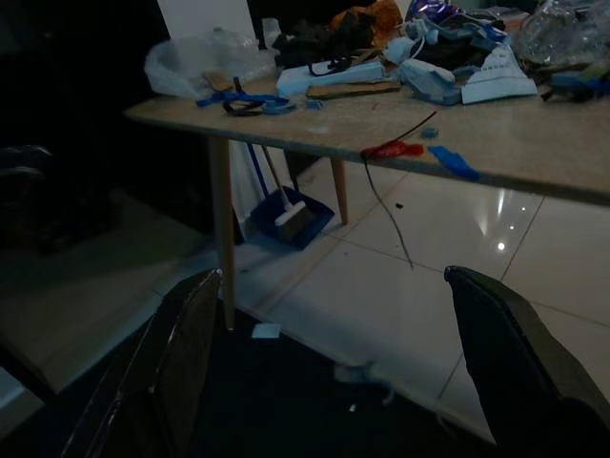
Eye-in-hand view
Q: Which one is closer up, the point at column 545, row 106 or the point at column 261, row 198?
A: the point at column 545, row 106
Q: Give me the depth of the point at column 507, row 146. Report lengths in mm.
A: 463mm
Q: I want the one farther from the camera, the point at column 122, row 432 or the point at column 422, row 53.
A: the point at column 422, row 53
Q: In this picture, how far from the camera is the point at column 147, row 376, in mm?
A: 70mm
